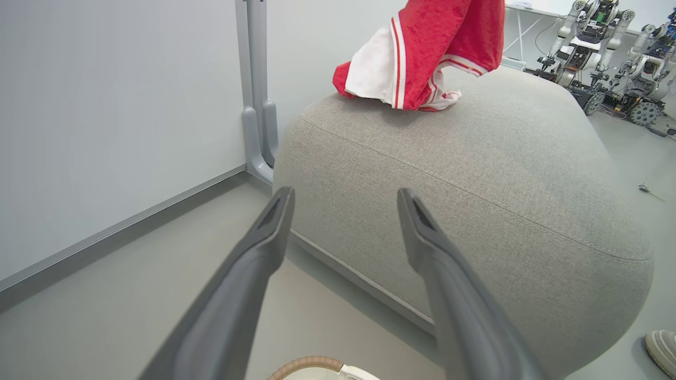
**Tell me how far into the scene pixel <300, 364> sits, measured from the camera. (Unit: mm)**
280 mm

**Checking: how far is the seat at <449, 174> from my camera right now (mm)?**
325 mm

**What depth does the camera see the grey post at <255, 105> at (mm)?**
640 mm

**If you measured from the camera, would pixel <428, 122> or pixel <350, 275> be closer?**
Pixel <428, 122>

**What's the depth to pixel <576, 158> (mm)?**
343 mm

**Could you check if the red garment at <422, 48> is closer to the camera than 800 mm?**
Yes

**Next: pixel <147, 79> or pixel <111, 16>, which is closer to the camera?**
Pixel <111, 16>

